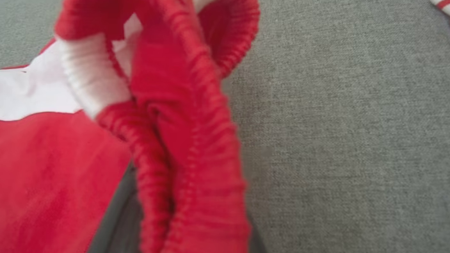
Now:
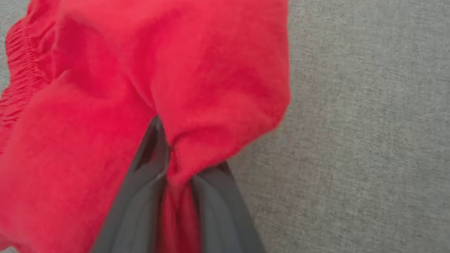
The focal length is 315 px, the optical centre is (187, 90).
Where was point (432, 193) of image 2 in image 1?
[336, 59]
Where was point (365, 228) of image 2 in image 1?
[281, 109]
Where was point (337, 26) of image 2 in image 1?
out of view
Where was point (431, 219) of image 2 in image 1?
[341, 80]
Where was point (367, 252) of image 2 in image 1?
[288, 128]
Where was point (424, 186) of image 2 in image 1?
[327, 56]
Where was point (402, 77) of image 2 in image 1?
out of view
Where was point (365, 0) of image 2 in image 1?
out of view
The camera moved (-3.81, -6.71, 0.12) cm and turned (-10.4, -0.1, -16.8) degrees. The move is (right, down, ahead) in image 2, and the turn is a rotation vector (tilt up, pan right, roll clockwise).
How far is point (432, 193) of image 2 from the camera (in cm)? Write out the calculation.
Match in image 1: (336, 59)
Lens distortion: too large to triangulate
Estimated depth ≈ 14.2 cm
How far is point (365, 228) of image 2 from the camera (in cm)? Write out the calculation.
Match in image 1: (281, 109)
Lens distortion: small
Without the rotation = (281, 109) rotated by (10.4, 0.1, 16.8) degrees = (280, 79)
Disparity in y = 79 - 228 = -149 px
Pixels from centre = 79 - 90 = -11 px
Depth = (focal length * move down - pixels from centre * move ahead) / disparity = (315 * (-6.71) - (-11) * 0.12) / (-149) = (-2113.65 - (-1.32)) / (-149) = -2112.33 / (-149) = 14.2 cm
